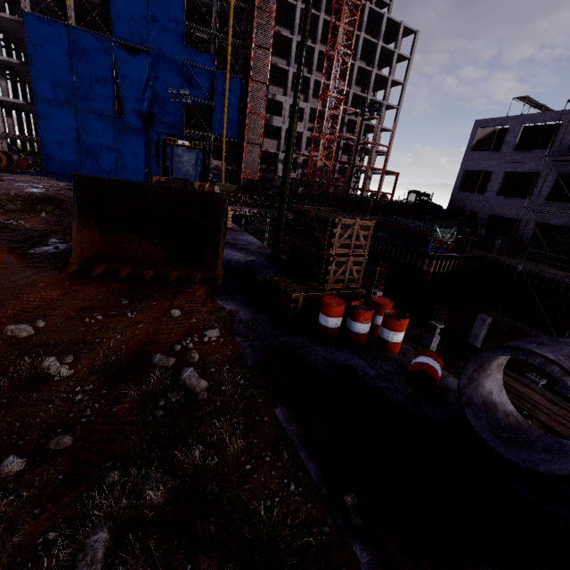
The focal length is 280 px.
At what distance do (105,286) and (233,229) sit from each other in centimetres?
1117

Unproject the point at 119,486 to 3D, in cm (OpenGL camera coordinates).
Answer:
(-179, -218, -308)

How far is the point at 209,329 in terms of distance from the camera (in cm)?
615

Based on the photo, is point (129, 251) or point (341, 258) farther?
point (129, 251)

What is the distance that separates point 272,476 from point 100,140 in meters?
45.0

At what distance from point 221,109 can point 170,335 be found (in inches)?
1728

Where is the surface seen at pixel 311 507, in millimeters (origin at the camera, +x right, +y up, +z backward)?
(294, -2487, -3189)

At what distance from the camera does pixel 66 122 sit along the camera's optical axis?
34094 mm

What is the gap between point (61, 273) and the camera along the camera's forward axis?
24.7 feet

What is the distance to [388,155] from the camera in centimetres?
5812

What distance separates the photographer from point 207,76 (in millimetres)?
38812

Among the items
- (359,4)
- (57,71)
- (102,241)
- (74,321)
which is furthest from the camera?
(359,4)

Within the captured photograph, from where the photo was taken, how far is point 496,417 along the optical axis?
15.5 feet

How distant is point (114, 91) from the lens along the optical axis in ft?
115

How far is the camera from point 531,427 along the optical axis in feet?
15.4

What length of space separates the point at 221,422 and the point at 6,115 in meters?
51.9

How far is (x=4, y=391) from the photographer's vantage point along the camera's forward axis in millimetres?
3809

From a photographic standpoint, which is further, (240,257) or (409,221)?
(409,221)

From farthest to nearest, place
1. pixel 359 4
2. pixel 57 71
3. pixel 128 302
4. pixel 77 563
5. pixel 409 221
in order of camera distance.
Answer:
pixel 359 4 → pixel 57 71 → pixel 409 221 → pixel 128 302 → pixel 77 563

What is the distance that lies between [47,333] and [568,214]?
3155 centimetres

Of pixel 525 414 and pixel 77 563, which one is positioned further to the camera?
pixel 525 414

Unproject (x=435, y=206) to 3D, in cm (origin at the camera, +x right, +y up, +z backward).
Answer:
(1787, 939, -3394)

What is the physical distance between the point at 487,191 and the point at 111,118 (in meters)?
44.1
